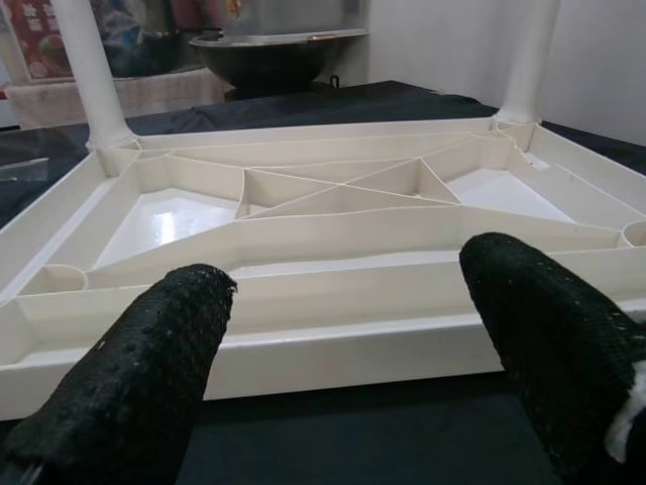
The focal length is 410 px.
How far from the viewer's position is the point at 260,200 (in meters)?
0.316

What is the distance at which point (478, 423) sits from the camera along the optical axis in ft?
0.547

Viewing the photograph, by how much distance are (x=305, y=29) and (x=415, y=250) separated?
78.8 cm

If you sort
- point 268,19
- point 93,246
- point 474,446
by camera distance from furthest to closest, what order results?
point 268,19
point 93,246
point 474,446

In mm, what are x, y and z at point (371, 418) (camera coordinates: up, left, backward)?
(-75, -18, -170)

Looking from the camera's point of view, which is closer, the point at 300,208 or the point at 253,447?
the point at 253,447

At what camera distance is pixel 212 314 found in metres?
0.088

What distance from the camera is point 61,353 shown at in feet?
0.583

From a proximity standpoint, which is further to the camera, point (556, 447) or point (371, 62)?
point (371, 62)

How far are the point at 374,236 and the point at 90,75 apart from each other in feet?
1.094

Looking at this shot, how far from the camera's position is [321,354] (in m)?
0.171

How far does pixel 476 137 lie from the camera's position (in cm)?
37.4

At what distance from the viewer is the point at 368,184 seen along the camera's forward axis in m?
0.317

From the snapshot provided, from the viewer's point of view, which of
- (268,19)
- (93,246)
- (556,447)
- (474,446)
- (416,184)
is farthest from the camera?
(268,19)

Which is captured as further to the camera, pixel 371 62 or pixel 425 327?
pixel 371 62

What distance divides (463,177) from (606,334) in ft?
1.061

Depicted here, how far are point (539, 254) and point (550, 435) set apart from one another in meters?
0.034

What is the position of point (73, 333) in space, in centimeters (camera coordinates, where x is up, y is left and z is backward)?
(-4.2, 11.3, -18.1)

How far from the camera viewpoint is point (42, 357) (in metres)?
0.174

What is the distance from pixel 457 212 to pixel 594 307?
18.5 cm

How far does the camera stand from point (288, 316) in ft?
0.606

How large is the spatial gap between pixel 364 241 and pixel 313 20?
79.8 cm

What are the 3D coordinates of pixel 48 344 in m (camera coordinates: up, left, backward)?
(-0.046, 0.123, -0.181)
